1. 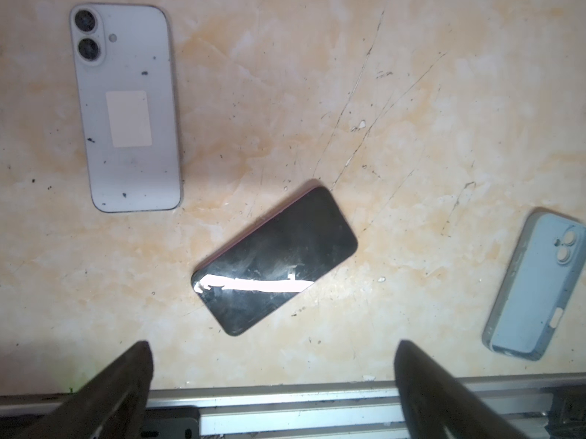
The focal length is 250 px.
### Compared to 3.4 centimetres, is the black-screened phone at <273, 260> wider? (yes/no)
Yes

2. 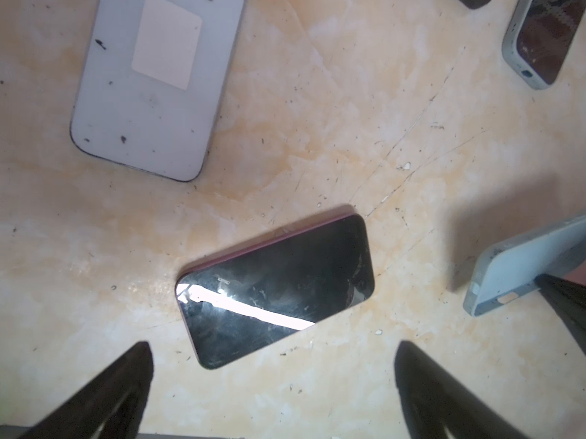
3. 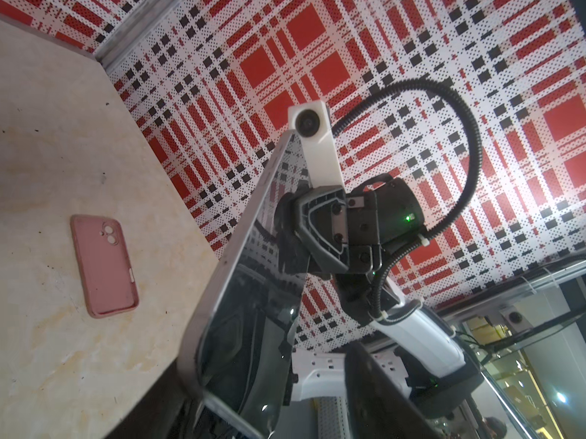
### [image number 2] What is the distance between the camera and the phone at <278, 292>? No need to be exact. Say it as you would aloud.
Eighteen centimetres

